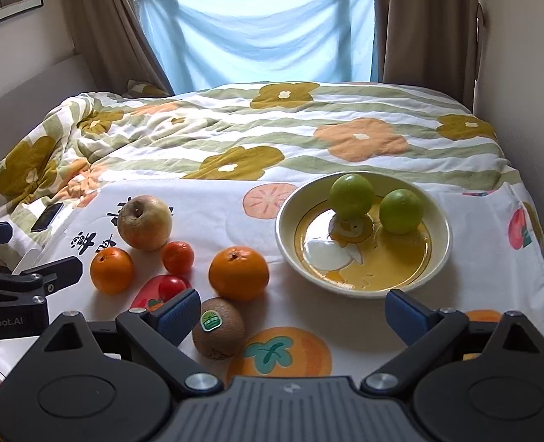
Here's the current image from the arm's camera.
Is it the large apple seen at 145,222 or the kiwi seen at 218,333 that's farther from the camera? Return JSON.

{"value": "large apple"}

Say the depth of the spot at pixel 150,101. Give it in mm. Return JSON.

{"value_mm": 1391}

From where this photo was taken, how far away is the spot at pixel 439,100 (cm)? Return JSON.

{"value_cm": 107.8}

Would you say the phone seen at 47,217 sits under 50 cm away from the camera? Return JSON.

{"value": false}

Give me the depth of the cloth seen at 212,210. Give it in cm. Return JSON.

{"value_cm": 43.1}

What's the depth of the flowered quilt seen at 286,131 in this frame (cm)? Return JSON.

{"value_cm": 96.0}

